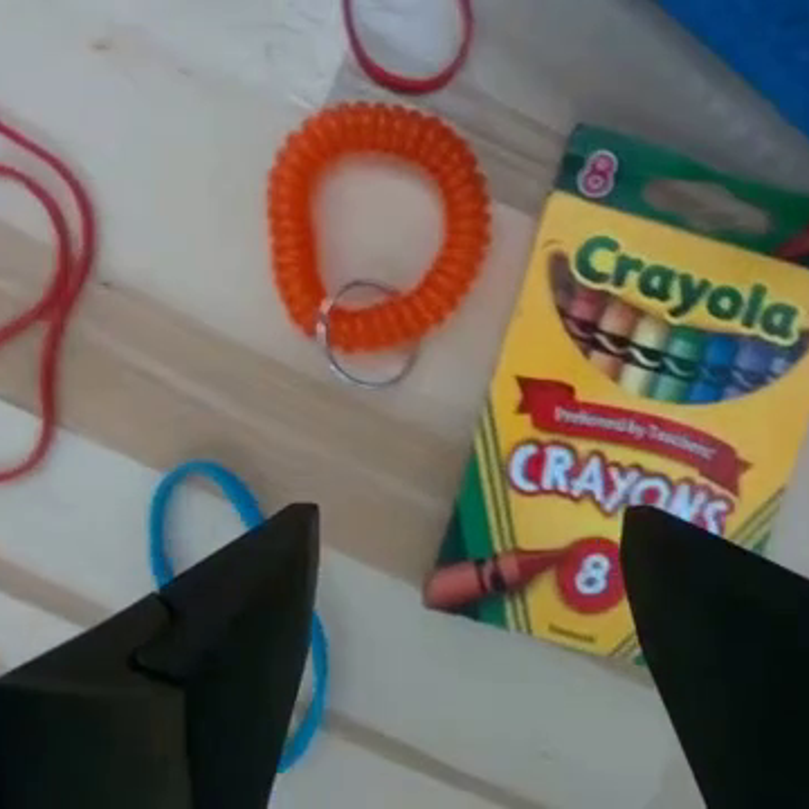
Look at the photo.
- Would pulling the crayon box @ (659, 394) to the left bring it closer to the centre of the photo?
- Yes
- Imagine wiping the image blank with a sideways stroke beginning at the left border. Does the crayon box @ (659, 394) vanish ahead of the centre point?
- No
